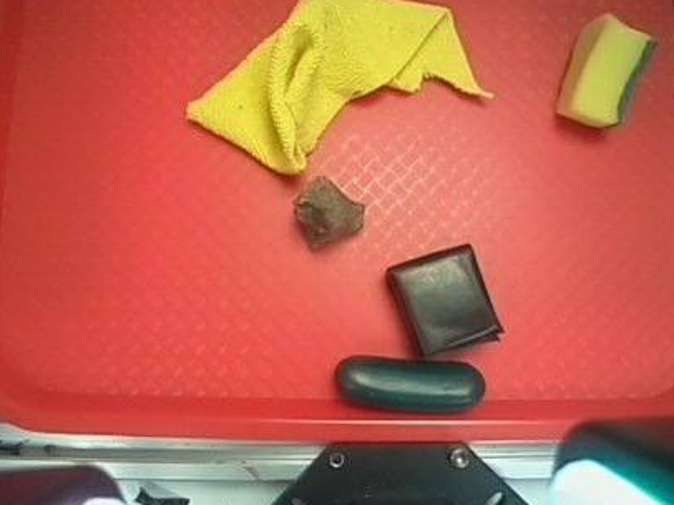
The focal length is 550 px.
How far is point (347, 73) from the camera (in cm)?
29.5
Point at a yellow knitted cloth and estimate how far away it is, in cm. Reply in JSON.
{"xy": [321, 75], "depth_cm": 29.4}
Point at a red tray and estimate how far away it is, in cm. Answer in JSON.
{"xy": [63, 372], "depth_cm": 28.6}
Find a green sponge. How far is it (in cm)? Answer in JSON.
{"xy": [608, 70], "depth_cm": 28.4}
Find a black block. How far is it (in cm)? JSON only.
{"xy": [442, 301], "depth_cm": 27.7}
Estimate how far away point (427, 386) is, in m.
0.267
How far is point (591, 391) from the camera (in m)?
0.291
